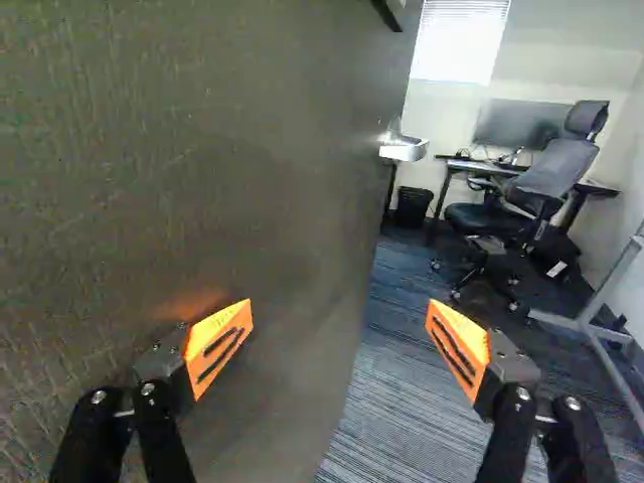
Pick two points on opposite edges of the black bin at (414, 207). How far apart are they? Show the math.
Real size: about 30.8 cm
Edges: (398, 205), (427, 210)
Apparent size = sqrt((427 - 398)^2 + (210 - 205)^2) = 29 px
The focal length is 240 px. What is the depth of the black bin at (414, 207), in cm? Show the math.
Distance = focal length * real size / apparent size = 240 * 30.8 / 29 = 254.9 cm
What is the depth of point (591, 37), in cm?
170.5
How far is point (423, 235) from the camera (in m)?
2.496
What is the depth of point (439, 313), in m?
0.164
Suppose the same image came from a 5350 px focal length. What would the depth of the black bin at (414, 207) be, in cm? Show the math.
Distance = focal length * real size / apparent size = 5350 * 30.8 / 29 = 5682.1 cm
